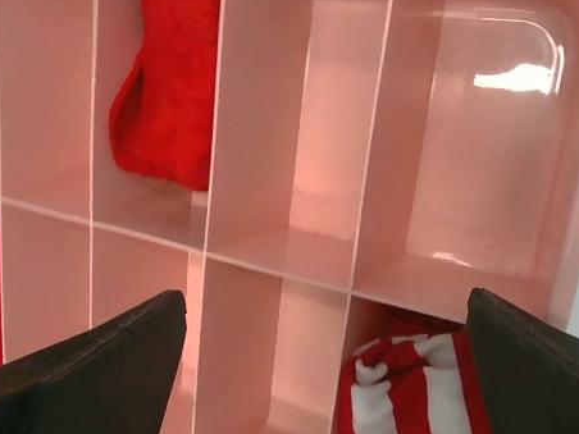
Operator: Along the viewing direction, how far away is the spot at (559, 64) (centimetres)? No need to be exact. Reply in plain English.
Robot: It's about 18cm away.
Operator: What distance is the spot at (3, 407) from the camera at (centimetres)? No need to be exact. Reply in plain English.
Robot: It's roughly 7cm from the lens.
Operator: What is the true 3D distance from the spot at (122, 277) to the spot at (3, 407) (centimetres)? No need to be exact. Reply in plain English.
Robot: Around 18cm, point to point.
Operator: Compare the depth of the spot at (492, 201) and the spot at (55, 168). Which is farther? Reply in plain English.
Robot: That would be the spot at (55, 168).
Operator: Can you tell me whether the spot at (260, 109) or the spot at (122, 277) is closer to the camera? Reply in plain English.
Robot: The nearer one is the spot at (260, 109).
